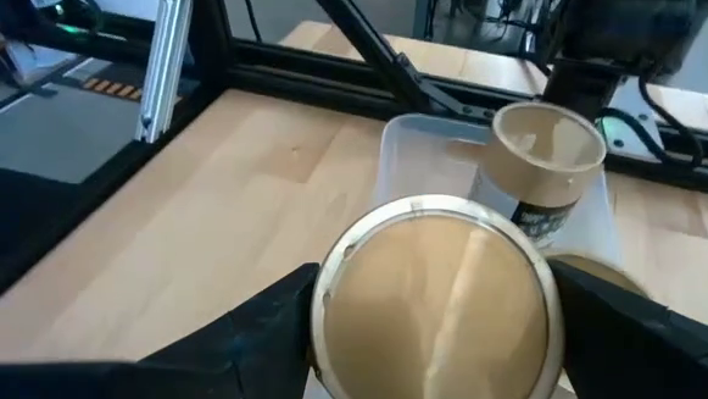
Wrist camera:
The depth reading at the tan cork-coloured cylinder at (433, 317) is 0.091 m.
